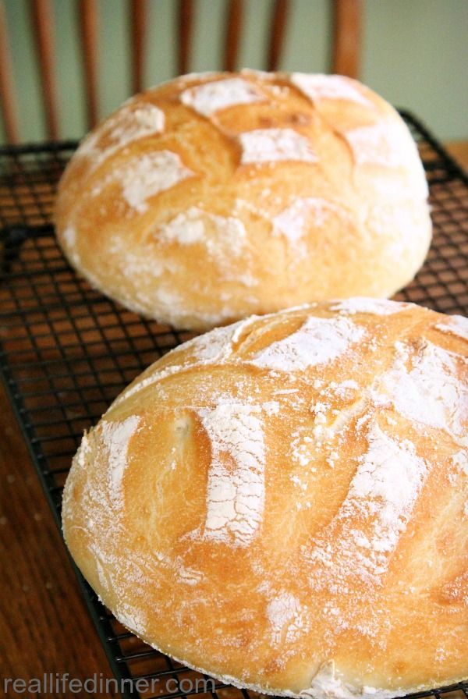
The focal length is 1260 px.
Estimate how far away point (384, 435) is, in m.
0.564
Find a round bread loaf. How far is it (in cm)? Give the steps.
Position in the image: (246, 198)
Opposite edges: (56, 214), (424, 182)
Size in pixels = sqrt((424 - 56)^2 + (214 - 182)^2) = 369 px
Real size ≈ 21.0 cm
Distance = focal length * real size / size in pixels = 1260 * 21.0 / 369 = 71.7 cm
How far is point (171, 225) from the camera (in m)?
0.703
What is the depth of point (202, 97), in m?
0.753
